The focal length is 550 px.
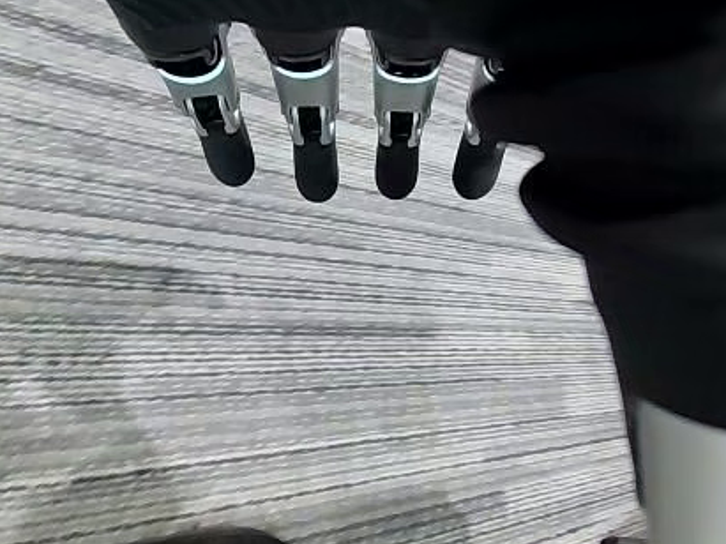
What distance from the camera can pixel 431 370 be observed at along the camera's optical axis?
523mm

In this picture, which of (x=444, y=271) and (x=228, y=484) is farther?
(x=444, y=271)

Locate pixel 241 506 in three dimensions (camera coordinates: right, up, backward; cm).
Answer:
(-8.4, -16.2, -37.2)

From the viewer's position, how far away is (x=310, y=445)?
419 mm

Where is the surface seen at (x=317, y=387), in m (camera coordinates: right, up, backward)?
(-0.037, -0.094, -0.440)

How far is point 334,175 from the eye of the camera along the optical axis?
0.191 m

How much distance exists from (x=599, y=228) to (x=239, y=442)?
0.365 meters

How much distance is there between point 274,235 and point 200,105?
1.051 feet

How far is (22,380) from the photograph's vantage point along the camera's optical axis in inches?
12.52

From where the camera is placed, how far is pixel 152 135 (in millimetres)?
422

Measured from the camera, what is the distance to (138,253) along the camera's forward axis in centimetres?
38.5

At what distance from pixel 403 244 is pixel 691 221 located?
49.5 centimetres

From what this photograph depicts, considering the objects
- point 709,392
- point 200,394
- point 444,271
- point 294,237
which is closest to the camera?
point 709,392

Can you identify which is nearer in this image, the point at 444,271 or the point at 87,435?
the point at 87,435

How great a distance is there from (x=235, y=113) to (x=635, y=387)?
0.397ft

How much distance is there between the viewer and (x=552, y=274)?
698 mm

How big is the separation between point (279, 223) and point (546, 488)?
1.278ft

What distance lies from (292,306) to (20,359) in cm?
19.5

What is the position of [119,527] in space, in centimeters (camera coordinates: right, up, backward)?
(-14.7, -15.4, -32.3)

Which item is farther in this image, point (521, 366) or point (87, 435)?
point (521, 366)

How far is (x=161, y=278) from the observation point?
0.390 meters

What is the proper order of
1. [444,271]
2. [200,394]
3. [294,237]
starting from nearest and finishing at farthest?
[200,394]
[294,237]
[444,271]

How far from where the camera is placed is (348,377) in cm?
46.2
